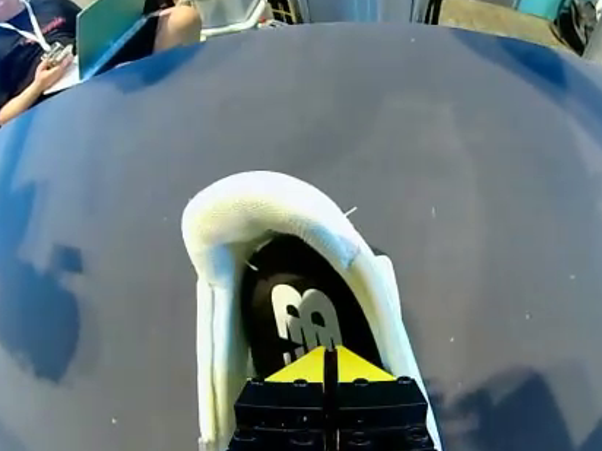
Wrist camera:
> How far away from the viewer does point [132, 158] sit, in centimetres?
About 26.0 cm.
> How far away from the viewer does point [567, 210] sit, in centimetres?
About 17.1 cm.
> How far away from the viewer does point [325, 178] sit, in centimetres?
About 21.4 cm.
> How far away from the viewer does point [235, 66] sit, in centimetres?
About 28.2 cm.
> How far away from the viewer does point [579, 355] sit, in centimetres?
About 13.2 cm.
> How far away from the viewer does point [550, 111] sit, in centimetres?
About 20.5 cm.
